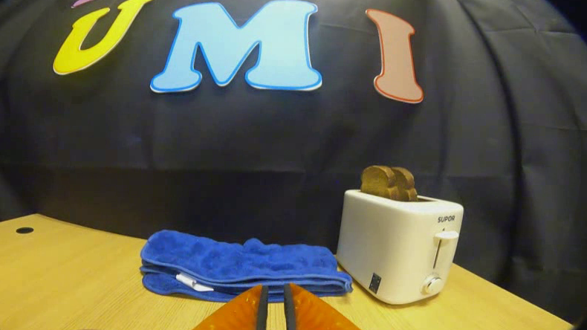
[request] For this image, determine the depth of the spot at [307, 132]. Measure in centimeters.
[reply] Roughly 44.9 centimeters.
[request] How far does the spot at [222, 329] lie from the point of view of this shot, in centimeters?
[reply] Close to 7.6 centimeters.
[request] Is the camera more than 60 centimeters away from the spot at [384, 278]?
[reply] No
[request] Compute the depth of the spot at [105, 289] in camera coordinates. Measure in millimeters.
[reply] 198 millimeters from the camera.
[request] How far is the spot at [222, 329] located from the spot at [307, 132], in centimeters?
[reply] My estimate is 40.6 centimeters.
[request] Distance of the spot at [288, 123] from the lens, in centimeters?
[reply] 44.2 centimeters, roughly.
